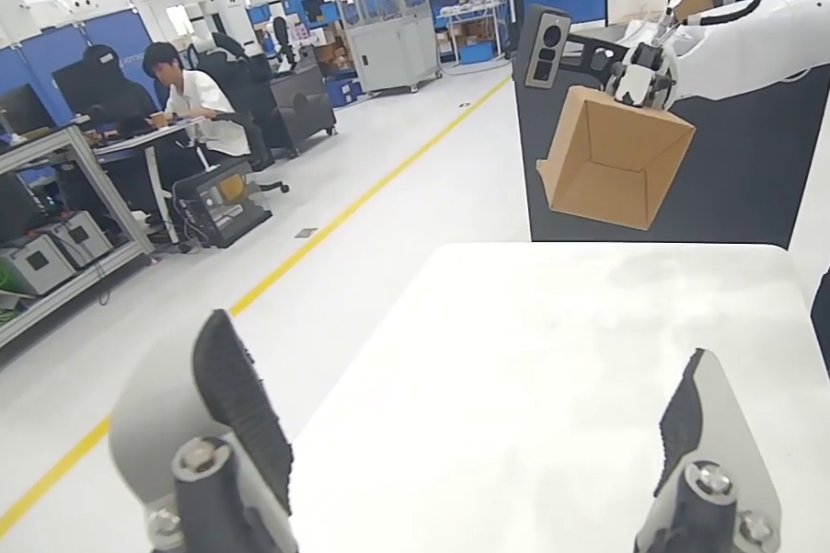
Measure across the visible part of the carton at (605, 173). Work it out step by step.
Physical size ≈ 8.2 cm
Opposite edges: (586, 218), (633, 109)
Size in the image = √((633 - 586)² + (218 - 109)²) = 119 px
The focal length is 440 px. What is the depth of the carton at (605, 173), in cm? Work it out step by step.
Distance = focal length × physical size / size in the image = 440 × 8.2 / 119 = 30.3 cm
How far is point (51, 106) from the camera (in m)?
2.911
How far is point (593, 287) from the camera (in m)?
0.680
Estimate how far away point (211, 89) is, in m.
2.814
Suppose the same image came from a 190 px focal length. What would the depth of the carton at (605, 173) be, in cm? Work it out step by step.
Distance = focal length × physical size / size in the image = 190 × 8.2 / 119 = 13.1 cm
